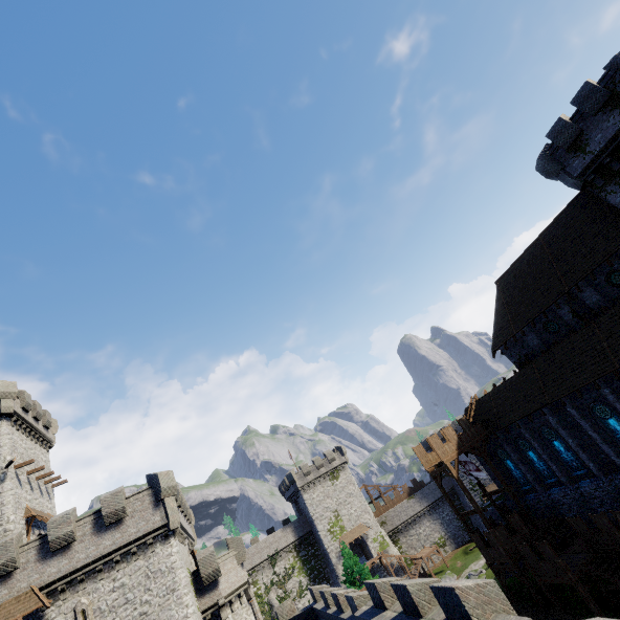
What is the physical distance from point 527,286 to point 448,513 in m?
47.4

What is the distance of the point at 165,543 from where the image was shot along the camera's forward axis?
74.8 ft

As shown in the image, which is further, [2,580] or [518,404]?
[518,404]

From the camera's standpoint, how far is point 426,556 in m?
49.7

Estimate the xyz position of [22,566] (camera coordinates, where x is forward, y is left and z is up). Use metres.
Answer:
(20.58, 17.61, -15.77)

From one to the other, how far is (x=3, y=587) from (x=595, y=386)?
39588 mm

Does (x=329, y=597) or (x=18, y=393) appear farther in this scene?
(x=18, y=393)

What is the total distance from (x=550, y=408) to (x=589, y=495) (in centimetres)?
670

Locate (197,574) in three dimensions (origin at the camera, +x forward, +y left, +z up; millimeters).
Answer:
(25310, 8567, -20284)

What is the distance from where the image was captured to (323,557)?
52924 mm

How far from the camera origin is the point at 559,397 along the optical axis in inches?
981

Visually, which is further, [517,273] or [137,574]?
[517,273]

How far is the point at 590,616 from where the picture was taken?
20.4 m

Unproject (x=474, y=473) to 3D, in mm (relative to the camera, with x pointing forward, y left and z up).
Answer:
(28717, -14538, -14452)

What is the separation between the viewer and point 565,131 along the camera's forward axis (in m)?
22.8

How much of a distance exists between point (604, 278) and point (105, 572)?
39339 mm

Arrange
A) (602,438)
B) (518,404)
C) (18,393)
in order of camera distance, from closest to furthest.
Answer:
1. (602,438)
2. (518,404)
3. (18,393)

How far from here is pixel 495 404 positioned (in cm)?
3159

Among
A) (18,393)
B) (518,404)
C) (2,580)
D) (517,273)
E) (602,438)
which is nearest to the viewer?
(2,580)

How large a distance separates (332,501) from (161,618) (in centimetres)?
3964

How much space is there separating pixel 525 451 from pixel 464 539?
37767mm

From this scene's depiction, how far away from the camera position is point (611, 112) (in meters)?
20.9

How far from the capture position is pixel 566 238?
26619 millimetres
